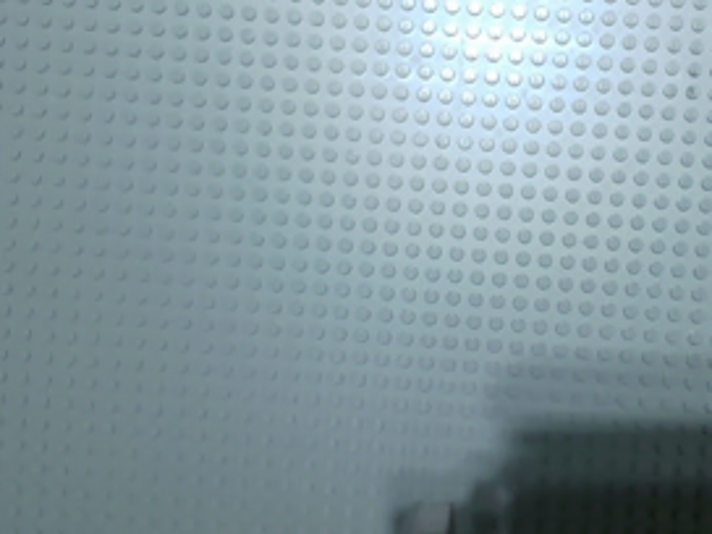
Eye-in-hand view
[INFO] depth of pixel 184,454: 17 inches
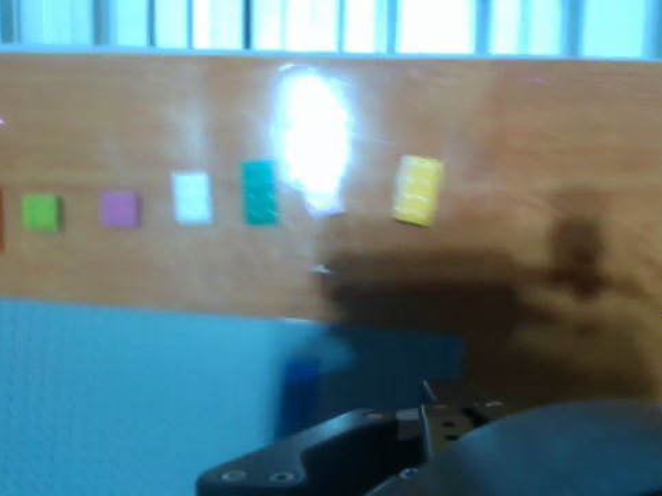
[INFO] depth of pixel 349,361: 13 inches
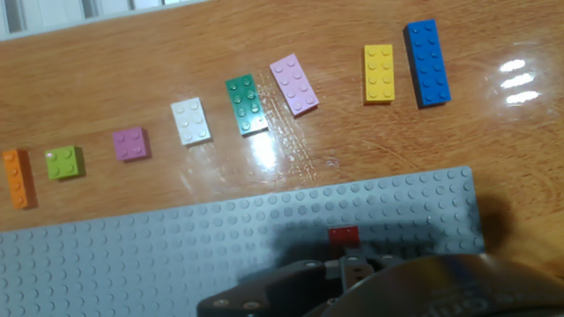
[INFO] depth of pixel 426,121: 9 inches
